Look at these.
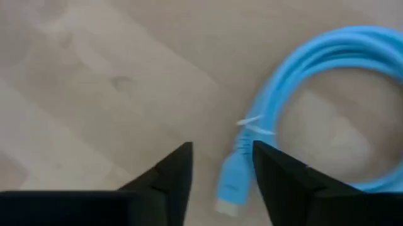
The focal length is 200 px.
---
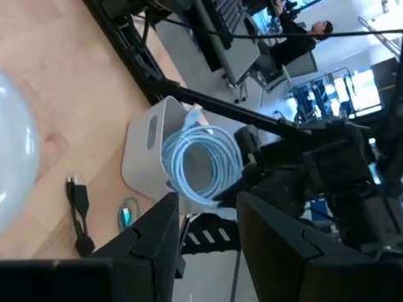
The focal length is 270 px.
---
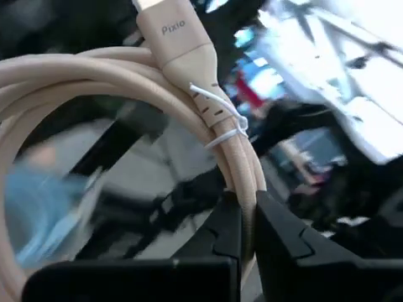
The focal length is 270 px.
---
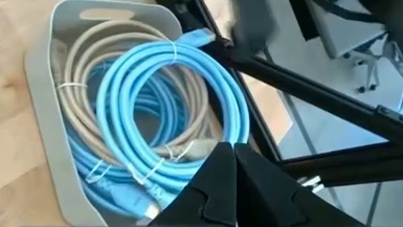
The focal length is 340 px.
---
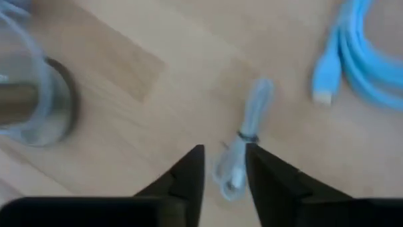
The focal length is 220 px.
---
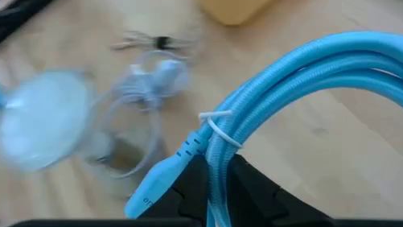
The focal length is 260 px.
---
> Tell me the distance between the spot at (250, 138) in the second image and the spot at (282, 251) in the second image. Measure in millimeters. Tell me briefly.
~310 mm
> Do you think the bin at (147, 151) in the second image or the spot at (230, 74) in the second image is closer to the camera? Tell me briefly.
The bin at (147, 151) in the second image, it seems.
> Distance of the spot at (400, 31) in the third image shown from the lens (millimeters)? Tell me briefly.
Maybe 3141 mm.
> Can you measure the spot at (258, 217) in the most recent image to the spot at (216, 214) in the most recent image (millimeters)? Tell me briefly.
Estimated: 38 mm.
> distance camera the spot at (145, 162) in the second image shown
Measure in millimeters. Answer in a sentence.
I'd say 369 mm.
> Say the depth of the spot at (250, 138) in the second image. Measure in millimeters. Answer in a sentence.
I'd say 374 mm.
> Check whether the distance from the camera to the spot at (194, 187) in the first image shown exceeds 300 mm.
No.
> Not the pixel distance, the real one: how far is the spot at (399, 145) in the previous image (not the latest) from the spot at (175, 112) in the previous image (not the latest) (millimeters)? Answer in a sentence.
It comes to 202 mm.
